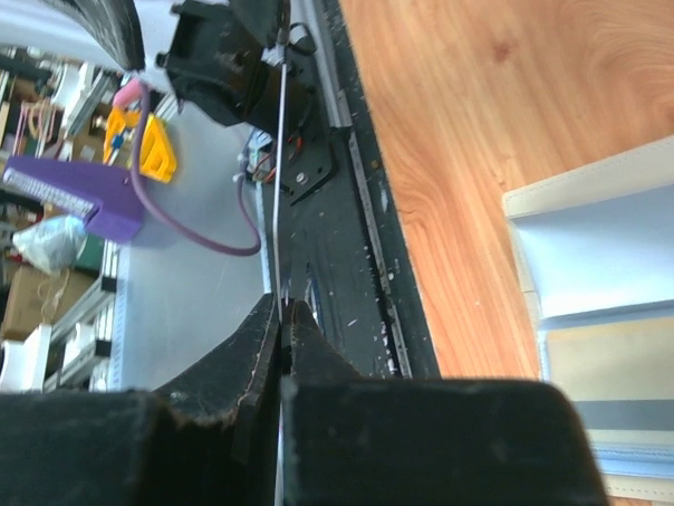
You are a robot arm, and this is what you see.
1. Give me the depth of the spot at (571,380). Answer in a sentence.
In this image, the depth of the spot at (571,380) is roughly 10 in.
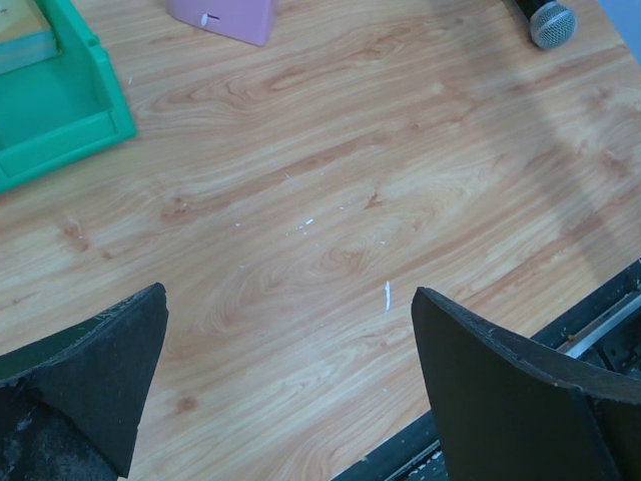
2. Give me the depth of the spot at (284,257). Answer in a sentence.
In this image, the depth of the spot at (284,257) is roughly 16 in.
